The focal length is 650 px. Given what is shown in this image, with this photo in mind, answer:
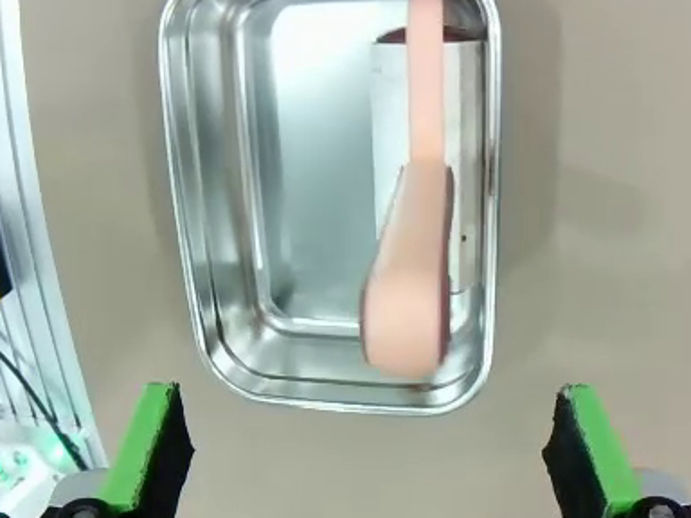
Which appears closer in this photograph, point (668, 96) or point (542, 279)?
point (668, 96)

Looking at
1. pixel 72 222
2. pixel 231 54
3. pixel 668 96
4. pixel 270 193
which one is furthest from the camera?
pixel 72 222

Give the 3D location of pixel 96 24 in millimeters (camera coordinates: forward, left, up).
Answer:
(296, 126, 116)

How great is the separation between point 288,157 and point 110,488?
0.214 meters

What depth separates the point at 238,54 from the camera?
28.0 centimetres

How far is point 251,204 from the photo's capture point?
305 millimetres

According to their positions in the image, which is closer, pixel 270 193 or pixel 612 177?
pixel 612 177

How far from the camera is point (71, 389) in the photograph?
586 millimetres

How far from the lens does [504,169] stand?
27.8 cm

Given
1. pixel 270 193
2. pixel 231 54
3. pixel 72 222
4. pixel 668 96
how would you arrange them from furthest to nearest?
pixel 72 222, pixel 270 193, pixel 231 54, pixel 668 96

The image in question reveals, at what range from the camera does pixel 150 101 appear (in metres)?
0.304

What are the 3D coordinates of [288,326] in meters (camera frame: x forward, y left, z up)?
(0.321, 0.028, -0.033)

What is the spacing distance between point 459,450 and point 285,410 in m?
0.097

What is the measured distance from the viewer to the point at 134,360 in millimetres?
363

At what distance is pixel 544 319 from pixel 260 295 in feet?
0.453

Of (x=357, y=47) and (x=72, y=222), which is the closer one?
(x=357, y=47)

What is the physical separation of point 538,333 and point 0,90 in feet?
1.518

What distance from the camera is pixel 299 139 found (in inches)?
11.55

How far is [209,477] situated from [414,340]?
30.0 cm

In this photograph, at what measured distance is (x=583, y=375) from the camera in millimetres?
305

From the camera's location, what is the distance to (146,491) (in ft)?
0.349

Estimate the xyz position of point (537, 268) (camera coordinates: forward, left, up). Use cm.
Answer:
(29.1, -8.8, -0.5)

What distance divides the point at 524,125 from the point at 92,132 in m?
0.214
